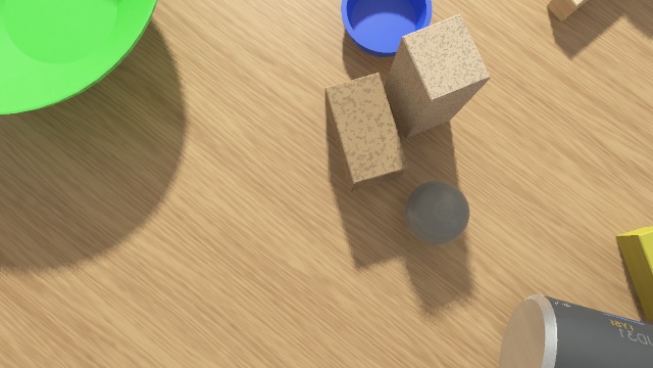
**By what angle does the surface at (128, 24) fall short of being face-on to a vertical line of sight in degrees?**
45°

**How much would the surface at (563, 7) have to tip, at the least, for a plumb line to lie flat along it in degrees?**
0°

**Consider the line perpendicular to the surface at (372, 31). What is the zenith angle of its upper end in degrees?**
0°

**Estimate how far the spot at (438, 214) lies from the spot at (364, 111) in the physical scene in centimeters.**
8 centimeters

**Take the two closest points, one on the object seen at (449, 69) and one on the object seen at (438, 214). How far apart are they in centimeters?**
4 centimeters

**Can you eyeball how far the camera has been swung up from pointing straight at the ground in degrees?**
7°

